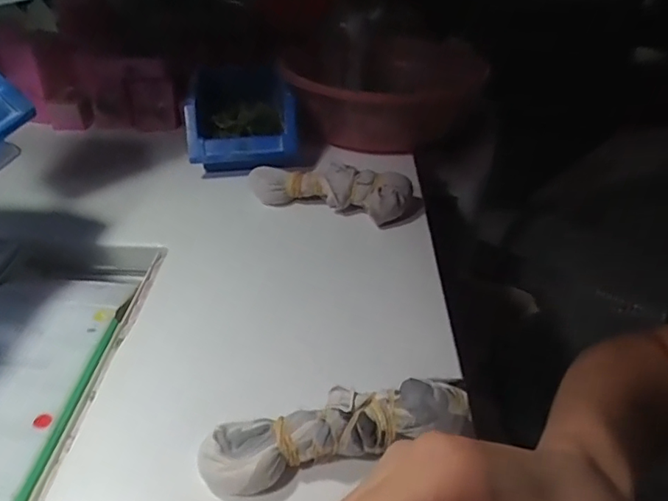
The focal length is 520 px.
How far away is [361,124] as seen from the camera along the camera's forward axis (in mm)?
593

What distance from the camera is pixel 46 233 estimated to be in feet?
1.620

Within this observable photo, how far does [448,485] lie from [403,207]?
0.388 m

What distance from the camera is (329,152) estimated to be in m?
0.663

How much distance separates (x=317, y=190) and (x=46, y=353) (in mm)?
289

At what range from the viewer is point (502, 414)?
1076 millimetres

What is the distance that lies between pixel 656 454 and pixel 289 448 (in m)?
0.195

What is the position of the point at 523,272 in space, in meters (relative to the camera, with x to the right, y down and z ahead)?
(0.445, 0.051, 1.246)

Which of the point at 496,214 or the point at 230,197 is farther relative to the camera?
the point at 496,214

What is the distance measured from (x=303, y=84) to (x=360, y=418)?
414 mm

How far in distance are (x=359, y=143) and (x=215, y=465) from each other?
43.0 centimetres

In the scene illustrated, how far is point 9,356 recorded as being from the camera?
356 millimetres

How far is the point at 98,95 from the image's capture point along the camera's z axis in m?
0.685

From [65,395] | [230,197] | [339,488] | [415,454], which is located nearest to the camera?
[415,454]

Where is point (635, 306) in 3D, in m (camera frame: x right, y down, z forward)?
(0.502, 0.094, 0.891)

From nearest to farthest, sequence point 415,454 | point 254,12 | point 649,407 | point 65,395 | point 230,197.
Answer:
point 415,454, point 649,407, point 65,395, point 230,197, point 254,12

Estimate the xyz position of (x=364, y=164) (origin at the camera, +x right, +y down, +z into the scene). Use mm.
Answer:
(39, -109, 662)

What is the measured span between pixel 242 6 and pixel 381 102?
48.3 cm

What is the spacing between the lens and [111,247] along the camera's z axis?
18.98 inches

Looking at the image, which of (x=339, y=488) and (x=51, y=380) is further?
(x=51, y=380)

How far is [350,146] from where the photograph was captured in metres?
0.636

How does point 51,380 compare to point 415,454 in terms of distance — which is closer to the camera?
point 415,454

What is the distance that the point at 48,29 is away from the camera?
2.040 ft
